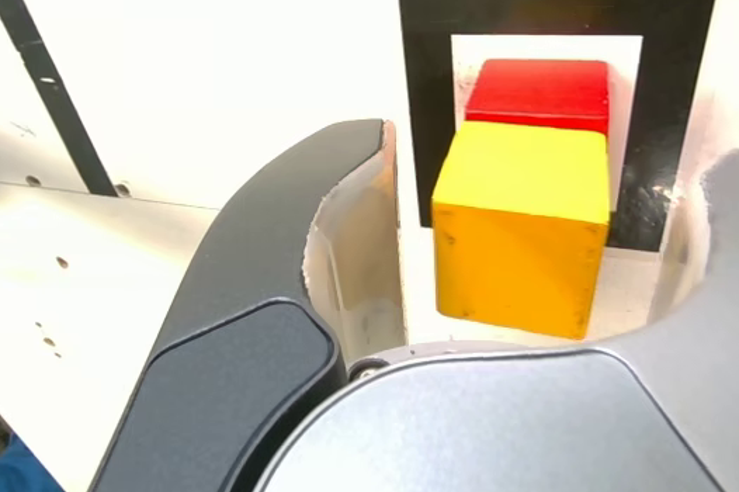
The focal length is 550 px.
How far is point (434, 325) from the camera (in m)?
0.28
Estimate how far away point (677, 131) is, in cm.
18.6
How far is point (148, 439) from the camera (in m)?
0.06
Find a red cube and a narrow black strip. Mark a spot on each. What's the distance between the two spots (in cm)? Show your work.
Red cube: pixel (541, 94), depth ≈ 16.4 cm
Narrow black strip: pixel (14, 23), depth ≈ 24.7 cm
Difference across the image ≈ 22.1 cm
Depth difference = 24.7 − 16.4 = 8.3 cm
Total distance = √(difference across the image² + depth difference²) = √(22.1² + 8.3²) = 23.6 cm
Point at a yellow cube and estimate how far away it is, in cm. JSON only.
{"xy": [523, 210], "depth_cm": 12.5}
